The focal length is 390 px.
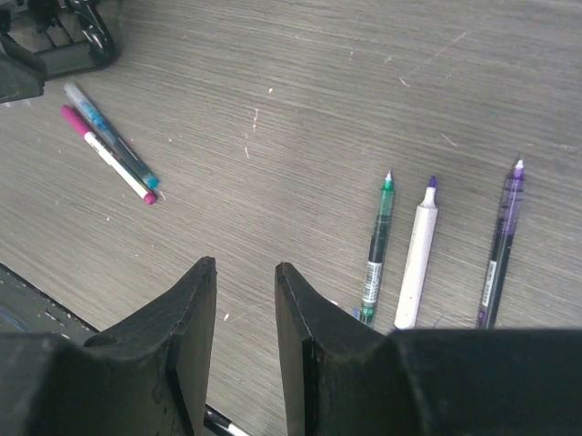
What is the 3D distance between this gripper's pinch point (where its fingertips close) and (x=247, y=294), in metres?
0.191

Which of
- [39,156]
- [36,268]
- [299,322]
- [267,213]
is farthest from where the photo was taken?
[36,268]

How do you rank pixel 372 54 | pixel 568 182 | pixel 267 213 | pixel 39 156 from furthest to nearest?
pixel 39 156
pixel 267 213
pixel 372 54
pixel 568 182

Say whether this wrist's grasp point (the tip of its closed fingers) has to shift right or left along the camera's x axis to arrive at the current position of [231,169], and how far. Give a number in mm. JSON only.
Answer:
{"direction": "left", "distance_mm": 32}

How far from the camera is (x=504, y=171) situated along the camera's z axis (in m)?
0.253

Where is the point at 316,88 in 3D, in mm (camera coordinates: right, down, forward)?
(18, -93, 287)

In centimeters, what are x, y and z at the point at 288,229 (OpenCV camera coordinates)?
(-0.3, 0.9, 31.0)

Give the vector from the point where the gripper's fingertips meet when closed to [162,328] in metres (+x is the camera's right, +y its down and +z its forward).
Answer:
(-0.009, 0.003, -0.068)

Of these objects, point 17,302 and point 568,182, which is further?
point 17,302

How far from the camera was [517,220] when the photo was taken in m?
0.254

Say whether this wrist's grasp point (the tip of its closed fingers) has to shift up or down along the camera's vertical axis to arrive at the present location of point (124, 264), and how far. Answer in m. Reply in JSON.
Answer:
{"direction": "down", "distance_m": 0.027}

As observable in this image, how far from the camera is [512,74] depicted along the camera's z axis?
244 millimetres

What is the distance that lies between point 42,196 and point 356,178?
35.0 cm

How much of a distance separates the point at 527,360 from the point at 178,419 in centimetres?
6.0

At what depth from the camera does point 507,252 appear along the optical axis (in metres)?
0.254

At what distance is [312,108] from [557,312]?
20.4 centimetres

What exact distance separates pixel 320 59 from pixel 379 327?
0.198m

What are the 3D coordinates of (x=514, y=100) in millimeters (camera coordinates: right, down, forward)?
(131, -70, 246)

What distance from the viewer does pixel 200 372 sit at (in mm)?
101

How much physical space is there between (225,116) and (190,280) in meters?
0.225

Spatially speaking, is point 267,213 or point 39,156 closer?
point 267,213

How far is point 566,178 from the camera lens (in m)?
0.242

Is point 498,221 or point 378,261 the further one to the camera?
point 378,261

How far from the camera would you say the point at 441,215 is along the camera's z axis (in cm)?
26.9

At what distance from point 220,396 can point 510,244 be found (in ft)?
0.890

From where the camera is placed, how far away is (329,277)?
0.996 ft

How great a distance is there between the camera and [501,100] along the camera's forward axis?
24.8 cm
